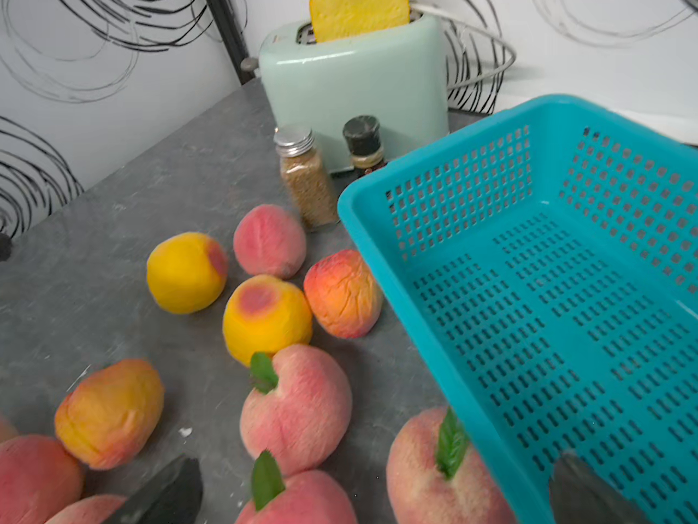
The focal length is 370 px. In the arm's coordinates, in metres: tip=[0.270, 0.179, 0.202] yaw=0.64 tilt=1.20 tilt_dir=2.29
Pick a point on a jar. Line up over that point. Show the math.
Jar: at (301, 167)
Going straight down, the gripper lands at: (426, 506)
Error right in the image ≈ -0.112 m
Error up in the image ≈ 0.280 m
Image right, in the arm's axes = (cos(yaw), sin(yaw)) = (cos(0.64), sin(0.64)) = (0.802, 0.597)
Image up, in the arm's axes = (-sin(yaw), cos(yaw)) = (-0.597, 0.802)
Move = error right · image right + error up · image up = -0.112 · (0.802, 0.597) + 0.280 · (-0.597, 0.802) = (-0.257, 0.158) m
Target = tip + move = (0.270, 0.179) + (-0.257, 0.158) = (0.013, 0.337) m
Distance to move = √((-0.257)² + 0.158²) = 0.302 m
Already lined up (within 0.02 m)? 0.302 ≥ 0.02, so no
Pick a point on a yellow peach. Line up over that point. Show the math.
Yellow peach: at (108, 415)
Going straight down, the gripper lands at: (426, 506)
Error right in the image ≈ -0.235 m
Error up in the image ≈ 0.055 m
Image right, in the arm's axes = (cos(yaw), sin(yaw)) = (cos(0.64), sin(0.64)) = (0.802, 0.597)
Image up, in the arm's axes = (-sin(yaw), cos(yaw)) = (-0.597, 0.802)
Move = error right · image right + error up · image up = -0.235 · (0.802, 0.597) + 0.055 · (-0.597, 0.802) = (-0.221, -0.096) m
Target = tip + move = (0.270, 0.179) + (-0.221, -0.096) = (0.049, 0.083) m
Distance to move = √((-0.221)² + (-0.096)²) = 0.241 m
Already lined up (within 0.02 m)? 0.241 ≥ 0.02, so no
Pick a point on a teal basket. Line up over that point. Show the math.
Teal basket: at (644, 315)
Going straight down, the gripper lands at: (426, 506)
Error right in the image ≈ 0.190 m
Error up in the image ≈ 0.131 m
Image right, in the arm's axes = (cos(yaw), sin(yaw)) = (cos(0.64), sin(0.64)) = (0.802, 0.597)
Image up, in the arm's axes = (-sin(yaw), cos(yaw)) = (-0.597, 0.802)
Move = error right · image right + error up · image up = 0.190 · (0.802, 0.597) + 0.131 · (-0.597, 0.802) = (0.074, 0.218) m
Target = tip + move = (0.270, 0.179) + (0.074, 0.218) = (0.344, 0.397) m
Distance to move = √(0.074² + 0.218²) = 0.230 m
Already lined up (within 0.02 m)? 0.230 ≥ 0.02, so no
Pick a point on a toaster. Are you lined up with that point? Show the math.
Toaster: at (378, 74)
Going straight down, the gripper lands at: (426, 506)
Error right in the image ≈ -0.022 m
Error up in the image ≈ 0.374 m
Image right, in the arm's axes = (cos(yaw), sin(yaw)) = (cos(0.64), sin(0.64)) = (0.802, 0.597)
Image up, in the arm's axes = (-sin(yaw), cos(yaw)) = (-0.597, 0.802)
Move = error right · image right + error up · image up = -0.022 · (0.802, 0.597) + 0.374 · (-0.597, 0.802) = (-0.241, 0.287) m
Target = tip + move = (0.270, 0.179) + (-0.241, 0.287) = (0.029, 0.466) m
Distance to move = √((-0.241)² + 0.287²) = 0.375 m
Lined up (within 0.02 m)? 0.375 ≥ 0.02, so no
